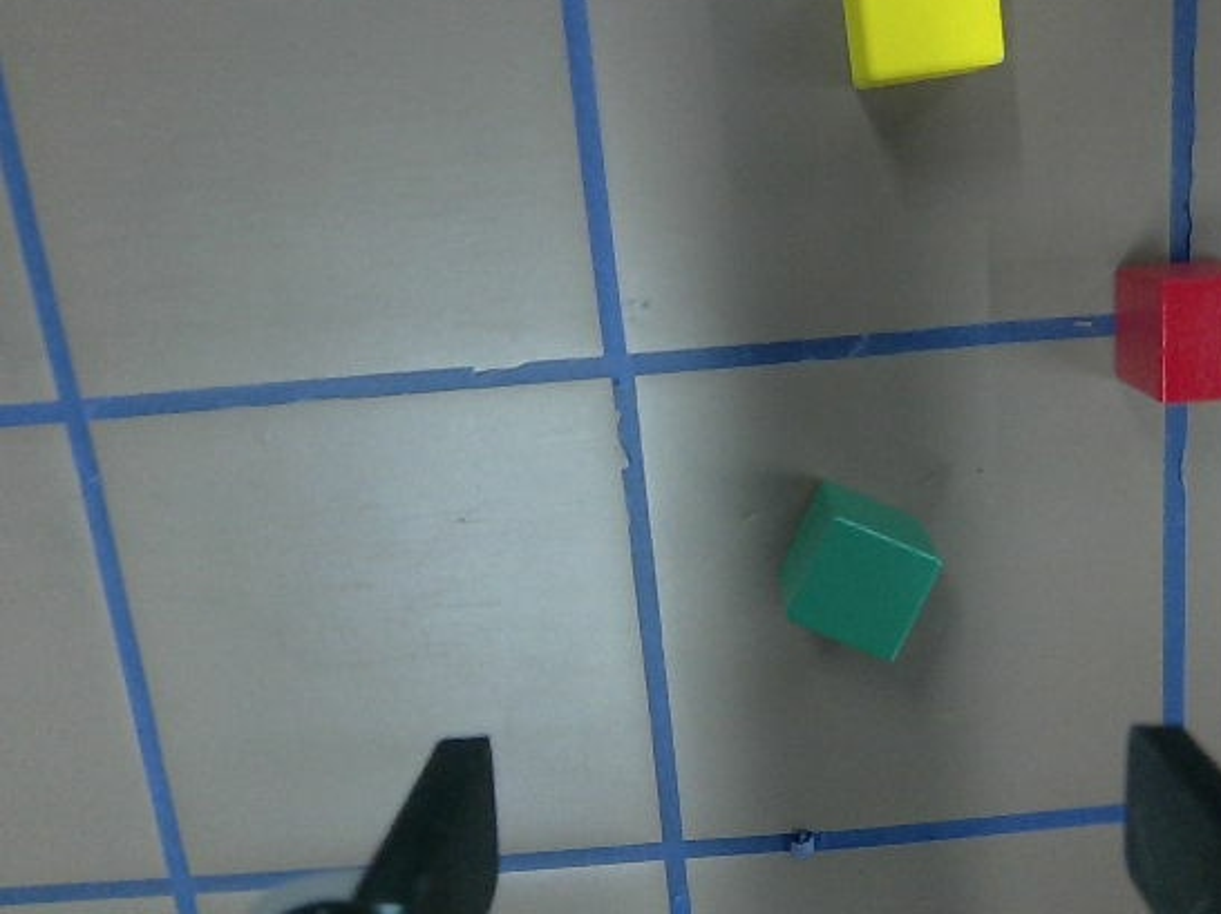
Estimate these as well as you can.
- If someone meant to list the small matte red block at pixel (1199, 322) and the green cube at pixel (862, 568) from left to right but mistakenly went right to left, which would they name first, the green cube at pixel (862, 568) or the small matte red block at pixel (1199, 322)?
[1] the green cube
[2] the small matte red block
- 2
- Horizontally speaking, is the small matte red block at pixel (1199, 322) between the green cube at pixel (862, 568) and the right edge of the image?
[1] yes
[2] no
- 1
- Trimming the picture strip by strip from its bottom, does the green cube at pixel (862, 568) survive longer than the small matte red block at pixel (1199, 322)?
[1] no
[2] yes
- 1
